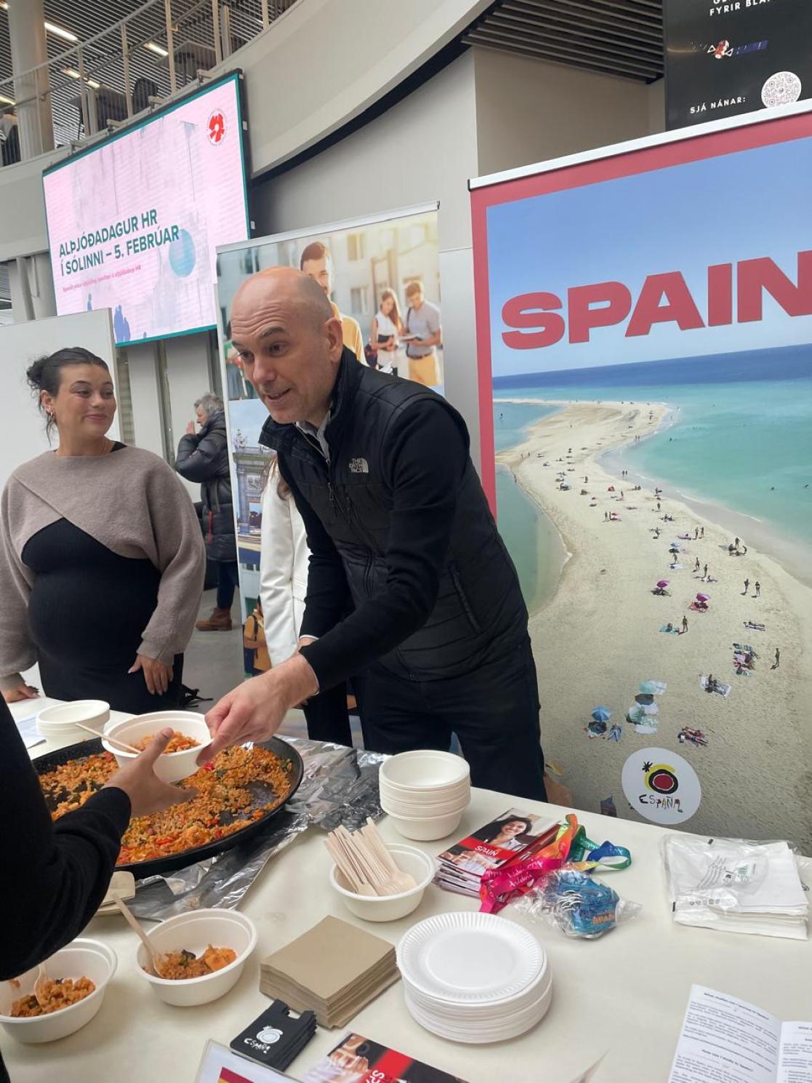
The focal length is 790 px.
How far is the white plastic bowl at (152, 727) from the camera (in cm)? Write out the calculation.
Opposite edges: (102, 741), (211, 741)
True span parallel to the image plane ~ 18.4 cm
Span in the image = 211 - 102 = 109 px
Distance = focal length * true span / span in the image = 790 * 18.4 / 109 = 133.4 cm
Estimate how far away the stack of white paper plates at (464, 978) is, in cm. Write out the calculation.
Opposite edges: (400, 976), (552, 976)
True span parallel to the image plane ~ 16.7 cm
Span in the image = 552 - 400 = 152 px
Distance = focal length * true span / span in the image = 790 * 16.7 / 152 = 86.8 cm
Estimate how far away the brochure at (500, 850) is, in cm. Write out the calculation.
Opposite edges: (442, 888), (534, 814)
True span parallel to the image plane ~ 17.6 cm
Span in the image = sqrt((534 - 442)**2 + (888 - 814)**2) = 118 px
Distance = focal length * true span / span in the image = 790 * 17.6 / 118 = 117.8 cm
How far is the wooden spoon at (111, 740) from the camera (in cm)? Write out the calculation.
Opposite edges: (75, 725), (138, 754)
True span parallel to the image plane ~ 11.0 cm
Span in the image = sqrt((138 - 75)**2 + (754 - 725)**2) = 69 px
Distance = focal length * true span / span in the image = 790 * 11.0 / 69 = 125.9 cm
